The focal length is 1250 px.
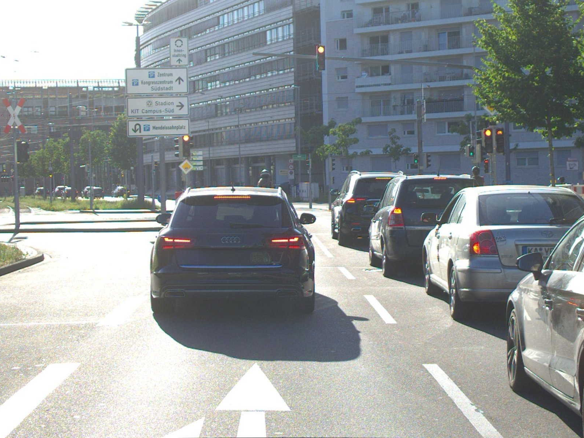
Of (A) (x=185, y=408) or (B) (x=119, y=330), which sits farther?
(B) (x=119, y=330)

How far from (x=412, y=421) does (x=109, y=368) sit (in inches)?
117

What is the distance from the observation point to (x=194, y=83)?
39589 millimetres

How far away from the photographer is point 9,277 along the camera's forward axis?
20.7 m

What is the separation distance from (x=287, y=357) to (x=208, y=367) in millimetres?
803

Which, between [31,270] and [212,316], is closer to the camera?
[212,316]

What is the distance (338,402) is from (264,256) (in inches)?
179

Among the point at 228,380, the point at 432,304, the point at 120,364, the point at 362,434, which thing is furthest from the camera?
the point at 432,304

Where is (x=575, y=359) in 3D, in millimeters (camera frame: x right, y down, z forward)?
(1661, 819, 7345)

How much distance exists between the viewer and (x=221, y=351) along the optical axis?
1094cm

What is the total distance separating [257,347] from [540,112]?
21.5 m

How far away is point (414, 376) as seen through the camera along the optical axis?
378 inches

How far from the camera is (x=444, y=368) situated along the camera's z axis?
10.1m

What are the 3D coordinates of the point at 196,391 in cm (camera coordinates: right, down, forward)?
(-68, 122, 893)

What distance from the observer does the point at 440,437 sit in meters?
7.59

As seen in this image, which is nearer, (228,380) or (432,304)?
(228,380)

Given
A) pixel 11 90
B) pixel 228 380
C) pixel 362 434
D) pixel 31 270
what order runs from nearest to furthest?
pixel 362 434 < pixel 228 380 < pixel 31 270 < pixel 11 90

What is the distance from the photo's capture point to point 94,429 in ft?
24.8

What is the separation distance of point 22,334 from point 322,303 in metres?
3.31

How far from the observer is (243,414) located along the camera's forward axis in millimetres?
8132

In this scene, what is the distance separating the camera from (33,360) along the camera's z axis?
415 inches

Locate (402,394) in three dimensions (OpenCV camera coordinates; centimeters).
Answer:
(79, 125, 899)

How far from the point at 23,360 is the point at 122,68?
30020 mm
